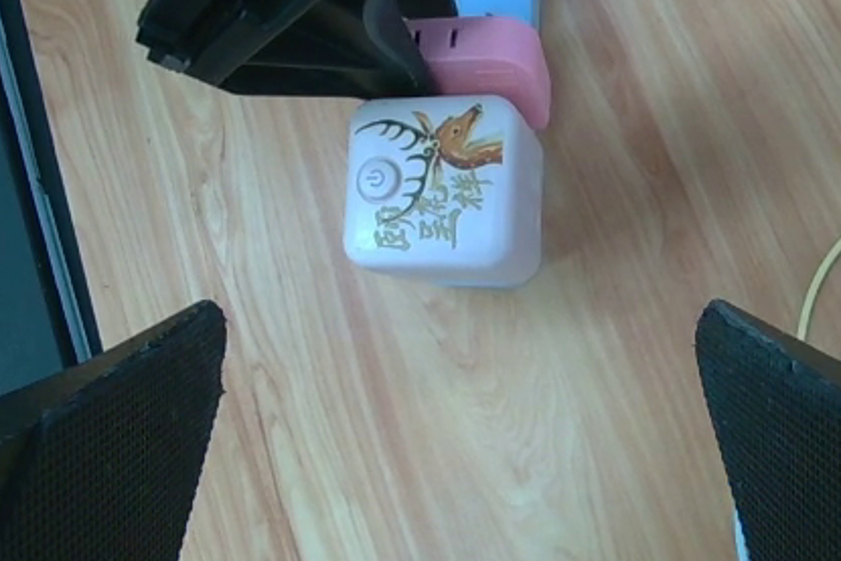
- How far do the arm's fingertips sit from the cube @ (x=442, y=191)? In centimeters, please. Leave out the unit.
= 10.2
